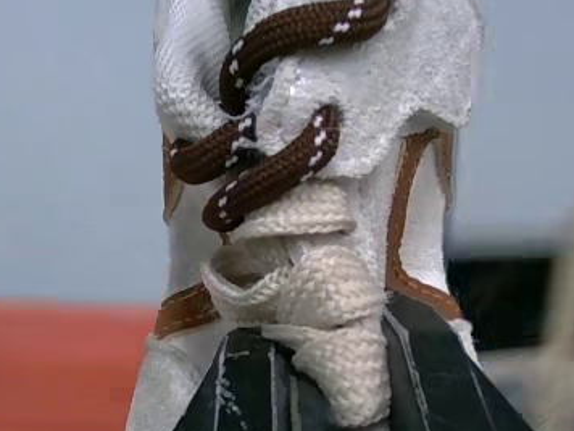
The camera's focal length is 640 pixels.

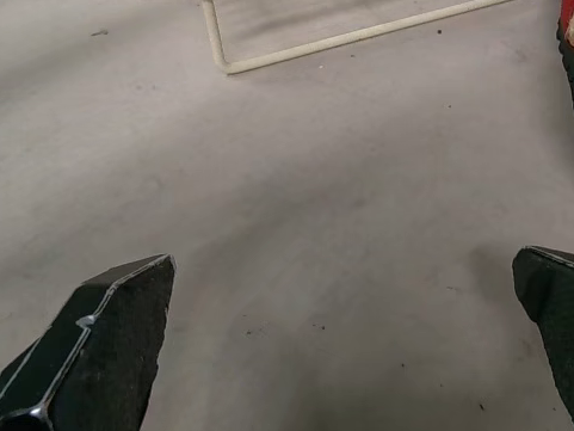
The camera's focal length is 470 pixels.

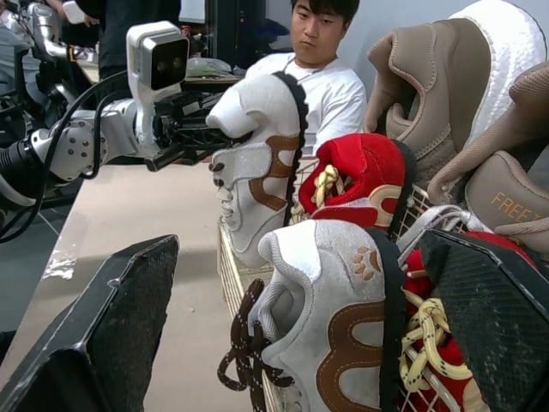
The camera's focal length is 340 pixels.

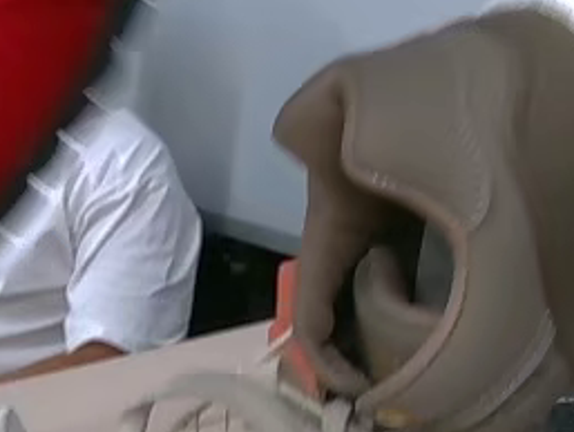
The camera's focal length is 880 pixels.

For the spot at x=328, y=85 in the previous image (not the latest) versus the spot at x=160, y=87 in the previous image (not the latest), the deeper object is the spot at x=328, y=85 in the previous image (not the latest).
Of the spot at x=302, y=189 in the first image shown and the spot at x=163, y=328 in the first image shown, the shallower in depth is the spot at x=302, y=189 in the first image shown.
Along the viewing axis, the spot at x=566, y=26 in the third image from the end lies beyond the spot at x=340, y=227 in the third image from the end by 27 mm.
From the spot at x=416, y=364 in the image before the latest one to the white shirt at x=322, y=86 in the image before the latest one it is 945 mm.
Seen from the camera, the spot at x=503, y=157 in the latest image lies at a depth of 216 mm.
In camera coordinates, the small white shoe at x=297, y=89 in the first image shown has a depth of 81 mm.
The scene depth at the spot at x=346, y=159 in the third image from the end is 156 mm.
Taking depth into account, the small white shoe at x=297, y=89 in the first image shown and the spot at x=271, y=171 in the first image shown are 11 mm apart.
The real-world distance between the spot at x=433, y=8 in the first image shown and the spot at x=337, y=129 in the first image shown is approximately 23 mm.
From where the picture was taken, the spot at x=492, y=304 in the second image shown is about 114 mm away.
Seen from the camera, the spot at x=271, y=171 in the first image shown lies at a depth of 79 mm.
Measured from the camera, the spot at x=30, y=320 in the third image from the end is 128 mm away.
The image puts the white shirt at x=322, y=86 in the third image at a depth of 987 mm.
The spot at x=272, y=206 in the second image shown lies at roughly 147 mm from the camera.
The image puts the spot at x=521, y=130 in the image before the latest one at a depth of 182 mm.
